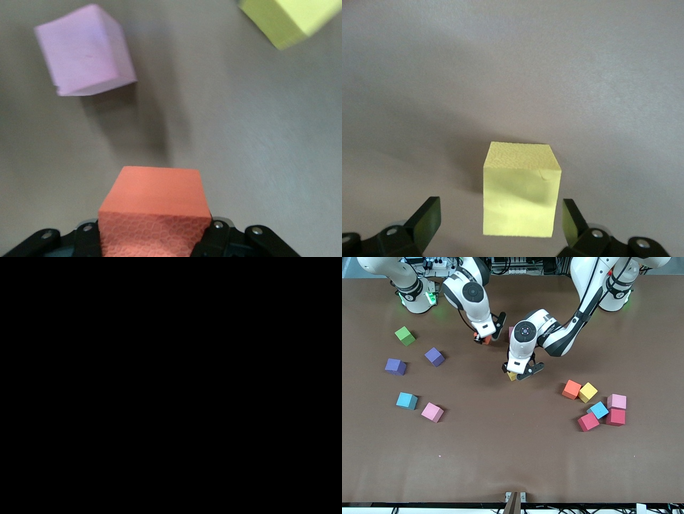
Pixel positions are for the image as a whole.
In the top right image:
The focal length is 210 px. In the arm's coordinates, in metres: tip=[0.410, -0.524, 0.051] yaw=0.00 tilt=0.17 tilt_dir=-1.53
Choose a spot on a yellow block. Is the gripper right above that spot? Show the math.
Yellow block: pixel (519, 190)
Where the gripper would land: (501, 209)
Gap right in the picture ≈ 0.014 m
Gap up in the picture ≈ 0.018 m
Picture right, in the arm's axes = (cos(yaw), sin(yaw)) = (cos(0.00), sin(0.00)) = (1.000, 0.000)
Picture up, in the arm's axes = (-sin(yaw), cos(yaw)) = (0.000, 1.000)
Move = gap right · picture right + gap up · picture up = 0.014 · (1.000, 0.000) + 0.018 · (0.000, 1.000) = (0.014, 0.018) m
Target = tip + move = (0.410, -0.524) + (0.014, 0.018) = (0.424, -0.506) m
Distance to move = √(0.014² + 0.018²) = 0.023 m
Lined up (within 0.02 m)? 0.023 ≥ 0.02, so no
